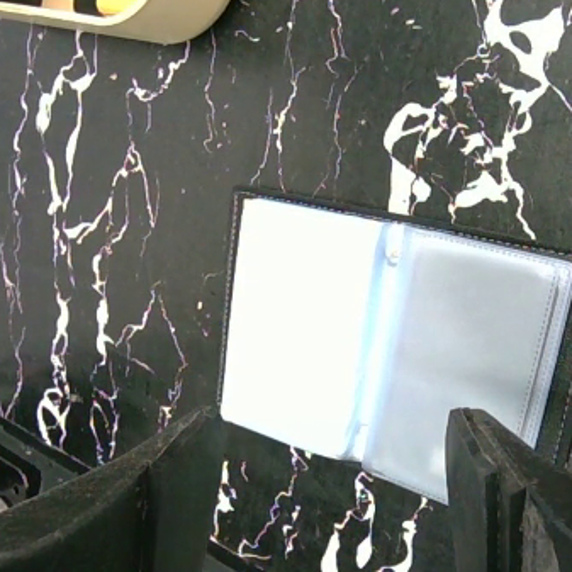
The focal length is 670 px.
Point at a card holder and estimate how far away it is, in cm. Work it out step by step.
Position in the image: (374, 321)
Edge pixels: (372, 471), (426, 223)
Apparent size = sqrt((426 - 372)**2 + (471 - 223)**2) = 254 px
Actual size ~ 9.9 cm
Distance from the camera = focal length * actual size / apparent size = 670 * 9.9 / 254 = 26.1 cm
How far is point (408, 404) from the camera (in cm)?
25.4
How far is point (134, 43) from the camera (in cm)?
30.9
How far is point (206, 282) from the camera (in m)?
0.307
